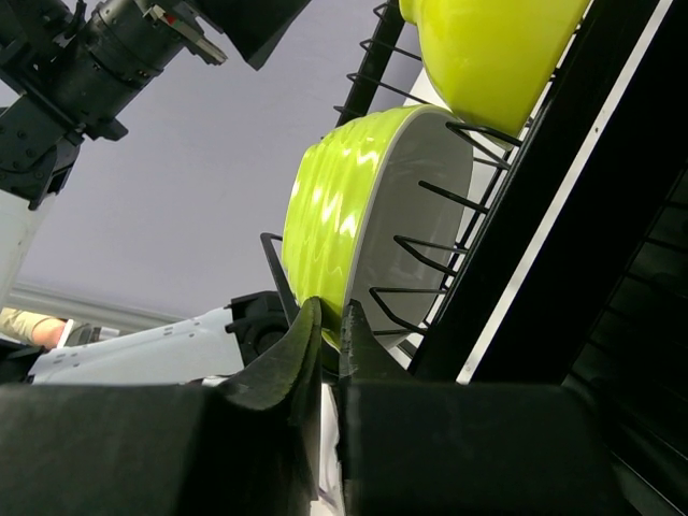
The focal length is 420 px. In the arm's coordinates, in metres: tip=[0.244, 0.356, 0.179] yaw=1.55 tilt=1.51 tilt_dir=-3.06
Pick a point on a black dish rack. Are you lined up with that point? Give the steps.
Black dish rack: at (593, 343)
Spot straight below the gripper: (443, 333)
Offset right in the picture ≈ -0.008 m, after correcting for the viewing angle (in raw pixels, the point is right of the landing spot)
Offset up in the picture ≈ 0.021 m, after correcting for the viewing angle (in raw pixels, the point is below the landing spot)
Picture right, in the arm's axes = (cos(yaw), sin(yaw)) = (cos(1.55), sin(1.55)) = (0.021, 1.000)
Picture up, in the arm's axes = (-sin(yaw), cos(yaw)) = (-1.000, 0.021)
Move = offset right · picture right + offset up · picture up = -0.008 · (0.021, 1.000) + 0.021 · (-1.000, 0.021) = (-0.021, -0.008) m
Goal = tip + move = (0.244, 0.356) + (-0.021, -0.008) = (0.223, 0.348) m
Distance to move = √((-0.021)² + (-0.008)²) = 0.022 m
Lined up (within 0.02 m)? 0.022 ≥ 0.02, so no
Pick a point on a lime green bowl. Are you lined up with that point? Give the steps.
Lime green bowl: at (342, 169)
Spot straight below the gripper: (443, 333)
Offset right in the picture ≈ 0.024 m, after correcting for the viewing angle (in raw pixels, the point is left of the landing spot)
Offset up in the picture ≈ 0.042 m
Picture right, in the arm's axes = (cos(yaw), sin(yaw)) = (cos(1.55), sin(1.55)) = (0.021, 1.000)
Picture up, in the arm's axes = (-sin(yaw), cos(yaw)) = (-1.000, 0.021)
Move = offset right · picture right + offset up · picture up = 0.024 · (0.021, 1.000) + 0.042 · (-1.000, 0.021) = (-0.041, 0.025) m
Goal = tip + move = (0.244, 0.356) + (-0.041, 0.025) = (0.203, 0.381) m
Distance to move = √((-0.041)² + 0.025²) = 0.048 m
Lined up (within 0.02 m)? 0.048 ≥ 0.02, so no
